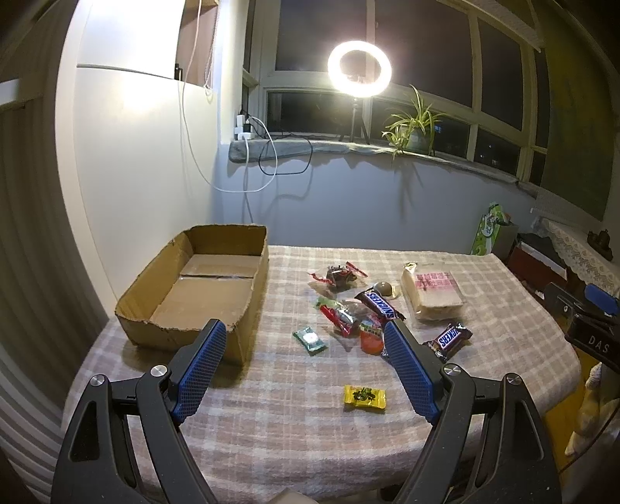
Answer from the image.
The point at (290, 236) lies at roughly 941 millimetres from the camera.
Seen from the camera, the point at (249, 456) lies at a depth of 155 millimetres.
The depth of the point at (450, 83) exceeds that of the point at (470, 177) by 358 millimetres.
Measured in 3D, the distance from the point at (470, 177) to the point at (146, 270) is 1115 millimetres.
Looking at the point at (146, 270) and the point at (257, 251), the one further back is the point at (257, 251).
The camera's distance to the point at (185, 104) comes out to 470 millimetres.
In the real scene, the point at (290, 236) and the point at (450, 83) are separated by 1651 millimetres, point to point.
